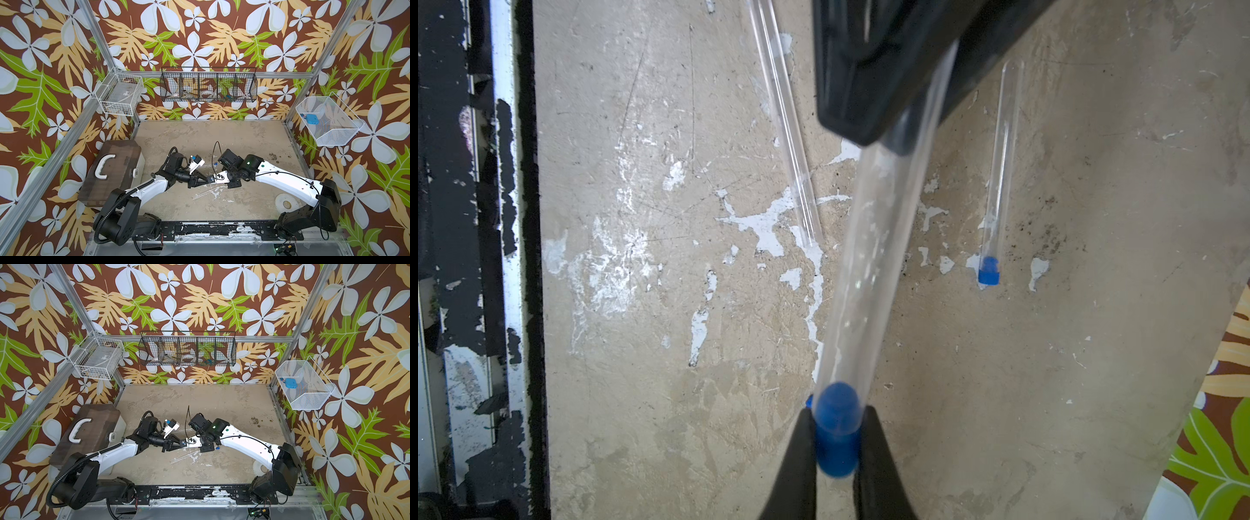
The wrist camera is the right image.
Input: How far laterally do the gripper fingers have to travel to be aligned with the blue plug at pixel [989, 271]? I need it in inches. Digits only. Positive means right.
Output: 5.1
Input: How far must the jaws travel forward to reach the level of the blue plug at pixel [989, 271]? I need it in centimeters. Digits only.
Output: 15.1
